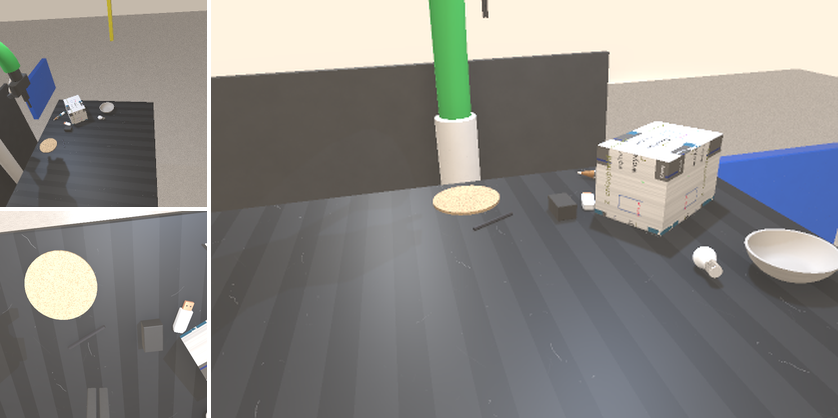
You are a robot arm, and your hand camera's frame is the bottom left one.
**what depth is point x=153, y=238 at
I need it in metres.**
0.294 metres

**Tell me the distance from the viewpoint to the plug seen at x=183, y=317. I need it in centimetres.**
33.2 centimetres

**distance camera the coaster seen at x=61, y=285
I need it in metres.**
0.311 metres

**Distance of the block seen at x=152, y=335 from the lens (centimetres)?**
32.9 centimetres

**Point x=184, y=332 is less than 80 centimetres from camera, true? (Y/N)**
Y

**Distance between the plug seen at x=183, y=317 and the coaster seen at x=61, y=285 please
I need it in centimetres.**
17.0 centimetres

